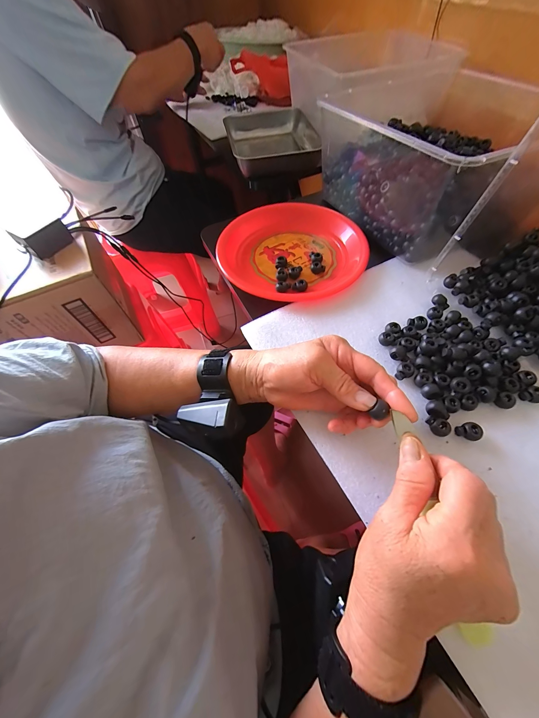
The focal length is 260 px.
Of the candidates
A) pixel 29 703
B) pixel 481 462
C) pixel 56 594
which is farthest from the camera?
pixel 481 462

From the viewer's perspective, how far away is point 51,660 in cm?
13.0

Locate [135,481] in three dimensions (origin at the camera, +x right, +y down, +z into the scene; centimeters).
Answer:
(-11.1, 10.1, 21.4)

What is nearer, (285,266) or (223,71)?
(285,266)

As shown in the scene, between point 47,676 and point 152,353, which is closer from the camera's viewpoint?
point 47,676

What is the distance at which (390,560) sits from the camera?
0.162 metres

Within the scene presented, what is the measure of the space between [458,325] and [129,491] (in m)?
0.390

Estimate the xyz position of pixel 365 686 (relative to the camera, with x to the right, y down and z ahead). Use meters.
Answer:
(0.060, 0.205, 0.162)

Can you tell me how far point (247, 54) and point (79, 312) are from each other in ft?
2.814

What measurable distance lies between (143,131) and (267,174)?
0.612 metres

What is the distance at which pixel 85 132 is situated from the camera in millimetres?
616

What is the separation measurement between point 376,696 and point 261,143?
961 mm

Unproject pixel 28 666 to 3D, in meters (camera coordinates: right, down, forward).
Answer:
(-0.116, 0.148, 0.125)

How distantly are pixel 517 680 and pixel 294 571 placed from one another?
26.3 cm

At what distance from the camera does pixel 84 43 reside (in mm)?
481

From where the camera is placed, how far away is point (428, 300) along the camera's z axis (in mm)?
349

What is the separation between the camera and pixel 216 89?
850 mm

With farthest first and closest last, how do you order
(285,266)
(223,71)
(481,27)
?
(223,71) > (481,27) > (285,266)

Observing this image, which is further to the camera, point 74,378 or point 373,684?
point 74,378

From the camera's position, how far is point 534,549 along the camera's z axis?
0.215 meters

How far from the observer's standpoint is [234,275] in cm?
38.3

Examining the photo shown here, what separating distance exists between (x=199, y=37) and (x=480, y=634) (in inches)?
44.02

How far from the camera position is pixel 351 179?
418 millimetres
